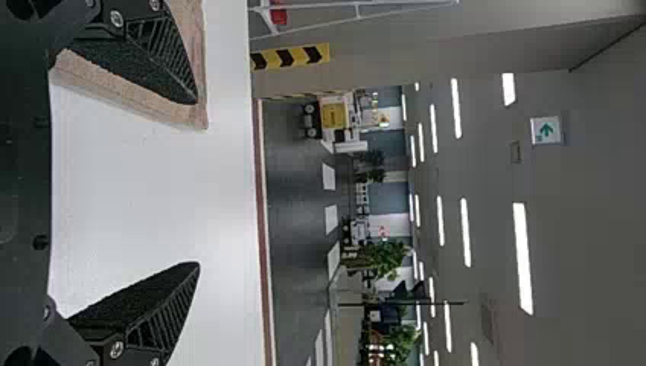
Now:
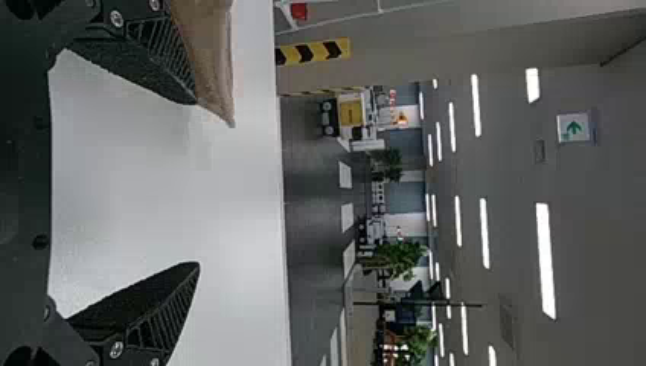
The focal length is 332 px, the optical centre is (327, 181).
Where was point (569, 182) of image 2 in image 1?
[543, 182]
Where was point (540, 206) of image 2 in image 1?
[517, 206]
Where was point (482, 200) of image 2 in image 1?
[462, 200]
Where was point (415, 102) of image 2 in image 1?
[397, 104]
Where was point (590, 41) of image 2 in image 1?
[559, 49]
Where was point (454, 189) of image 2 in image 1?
[436, 190]
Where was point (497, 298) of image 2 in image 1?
[478, 295]
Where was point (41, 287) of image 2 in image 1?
on the gripper
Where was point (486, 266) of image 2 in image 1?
[468, 264]
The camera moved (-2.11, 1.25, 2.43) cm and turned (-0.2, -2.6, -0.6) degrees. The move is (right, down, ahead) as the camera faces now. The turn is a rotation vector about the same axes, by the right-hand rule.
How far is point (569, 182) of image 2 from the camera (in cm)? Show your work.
Match in image 1: (543, 182)
Lens distortion: small
With the camera's turn undone = (543, 182) rotated by (0.2, 2.6, 0.6) degrees = (565, 183)
Disparity in x = 565 − 569 = -4 px, too small to triangulate
Depth ≈ 316.4 cm
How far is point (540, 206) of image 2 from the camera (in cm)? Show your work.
Match in image 1: (517, 206)
Lens distortion: small
With the camera's turn undone = (517, 206) rotated by (0.2, 2.6, 0.6) degrees = (537, 208)
Disparity in x = 537 − 540 = -3 px, too small to triangulate
Depth ≈ 372.4 cm
